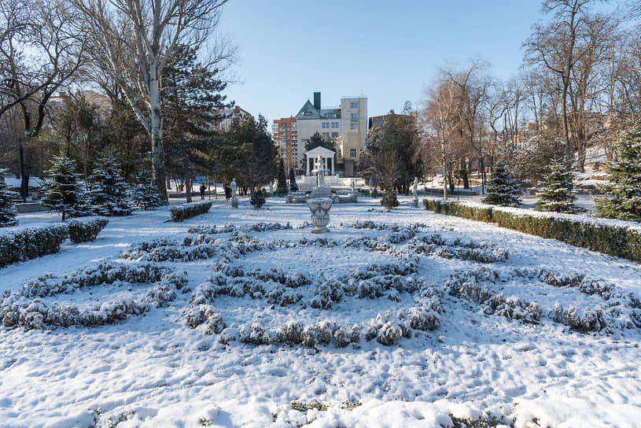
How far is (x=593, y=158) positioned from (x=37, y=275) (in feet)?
123

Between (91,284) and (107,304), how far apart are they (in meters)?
1.68

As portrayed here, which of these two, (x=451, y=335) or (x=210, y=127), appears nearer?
(x=451, y=335)

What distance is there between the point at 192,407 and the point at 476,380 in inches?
112

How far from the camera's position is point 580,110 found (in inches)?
1073

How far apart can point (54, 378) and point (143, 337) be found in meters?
1.05

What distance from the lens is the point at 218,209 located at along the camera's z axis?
20.2 m

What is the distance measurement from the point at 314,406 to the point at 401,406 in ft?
2.60

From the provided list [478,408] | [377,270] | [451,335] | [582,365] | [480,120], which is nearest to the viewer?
[478,408]

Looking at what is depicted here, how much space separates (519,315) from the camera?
190 inches

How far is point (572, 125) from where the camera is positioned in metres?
31.0

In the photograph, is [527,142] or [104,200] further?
[527,142]

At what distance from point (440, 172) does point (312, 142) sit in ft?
79.4

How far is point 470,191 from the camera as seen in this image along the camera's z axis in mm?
31484

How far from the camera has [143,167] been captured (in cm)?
2344

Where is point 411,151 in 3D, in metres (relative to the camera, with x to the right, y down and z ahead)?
(9.64, -6.61, 34.78)

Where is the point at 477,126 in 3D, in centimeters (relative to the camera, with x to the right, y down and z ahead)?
(1503, -838, 3144)

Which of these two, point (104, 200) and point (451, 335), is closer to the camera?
point (451, 335)

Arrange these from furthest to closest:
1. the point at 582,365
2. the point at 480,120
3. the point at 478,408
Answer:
the point at 480,120 > the point at 582,365 > the point at 478,408

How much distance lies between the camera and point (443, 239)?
30.9ft

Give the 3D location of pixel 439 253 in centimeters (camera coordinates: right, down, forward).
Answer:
(289, 97, 801)

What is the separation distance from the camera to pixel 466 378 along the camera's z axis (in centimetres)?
353

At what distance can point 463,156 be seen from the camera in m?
28.2
